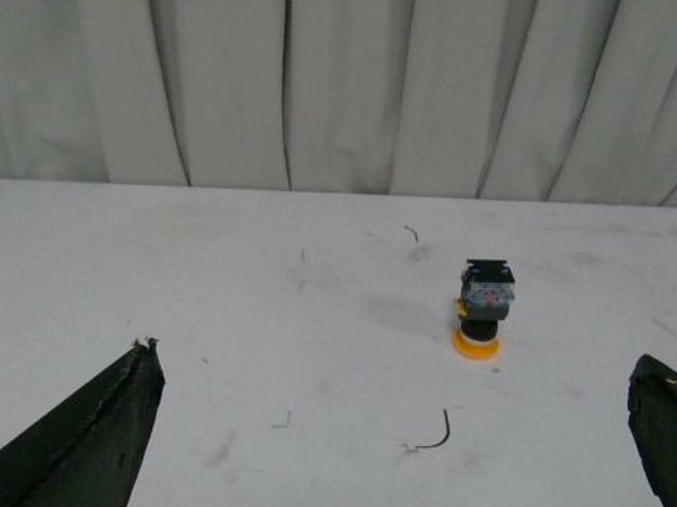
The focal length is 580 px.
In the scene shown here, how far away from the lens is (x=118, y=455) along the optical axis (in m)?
0.086

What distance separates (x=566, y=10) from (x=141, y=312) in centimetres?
49.3

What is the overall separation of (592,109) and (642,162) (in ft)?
0.346

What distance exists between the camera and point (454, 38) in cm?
56.6

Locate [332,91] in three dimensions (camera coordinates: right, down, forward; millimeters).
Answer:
(-6, -174, 615)

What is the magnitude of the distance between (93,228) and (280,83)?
0.836 feet

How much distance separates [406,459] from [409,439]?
0.67 inches

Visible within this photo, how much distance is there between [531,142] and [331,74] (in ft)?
0.782

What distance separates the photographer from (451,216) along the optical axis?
671 mm

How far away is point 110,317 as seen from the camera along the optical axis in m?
0.505

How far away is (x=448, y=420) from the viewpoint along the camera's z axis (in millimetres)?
424

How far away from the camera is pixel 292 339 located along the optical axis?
0.491 m

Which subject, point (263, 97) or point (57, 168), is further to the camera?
point (57, 168)

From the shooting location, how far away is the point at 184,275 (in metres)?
0.559

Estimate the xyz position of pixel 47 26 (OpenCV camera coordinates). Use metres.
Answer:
(-0.304, -0.237, 0.587)

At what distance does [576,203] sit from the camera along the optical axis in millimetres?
710

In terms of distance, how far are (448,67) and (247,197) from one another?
27.4 centimetres

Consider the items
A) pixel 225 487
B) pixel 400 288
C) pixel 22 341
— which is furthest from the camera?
pixel 400 288

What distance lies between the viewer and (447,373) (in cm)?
46.3

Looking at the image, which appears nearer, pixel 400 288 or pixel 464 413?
pixel 464 413

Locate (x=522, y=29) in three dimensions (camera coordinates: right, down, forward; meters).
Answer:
(0.186, -0.226, 0.573)

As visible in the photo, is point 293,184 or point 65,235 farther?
point 293,184

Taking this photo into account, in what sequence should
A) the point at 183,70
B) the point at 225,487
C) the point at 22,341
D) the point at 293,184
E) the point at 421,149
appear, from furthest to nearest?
the point at 293,184
the point at 421,149
the point at 183,70
the point at 22,341
the point at 225,487
